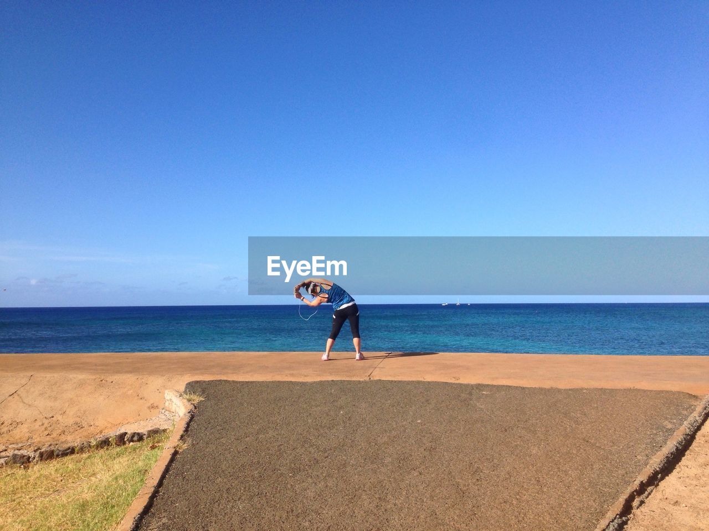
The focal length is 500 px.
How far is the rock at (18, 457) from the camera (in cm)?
739.3
